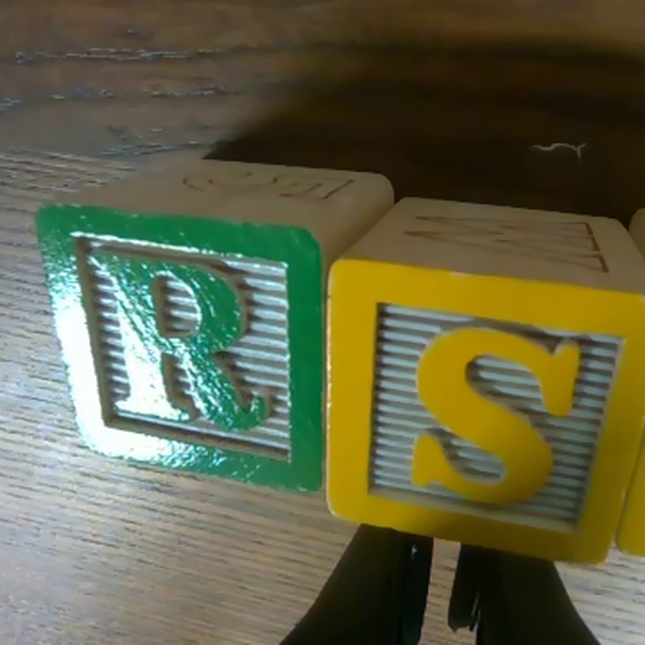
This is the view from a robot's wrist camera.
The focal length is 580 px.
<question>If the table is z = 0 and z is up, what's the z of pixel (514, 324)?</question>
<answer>3 cm</answer>
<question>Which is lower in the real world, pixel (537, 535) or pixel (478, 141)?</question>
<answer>Pixel (478, 141)</answer>
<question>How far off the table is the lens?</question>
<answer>8 cm</answer>
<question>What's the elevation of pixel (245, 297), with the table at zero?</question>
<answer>3 cm</answer>
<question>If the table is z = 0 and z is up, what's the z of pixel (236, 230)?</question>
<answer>3 cm</answer>
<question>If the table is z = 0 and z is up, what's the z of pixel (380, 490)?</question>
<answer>3 cm</answer>
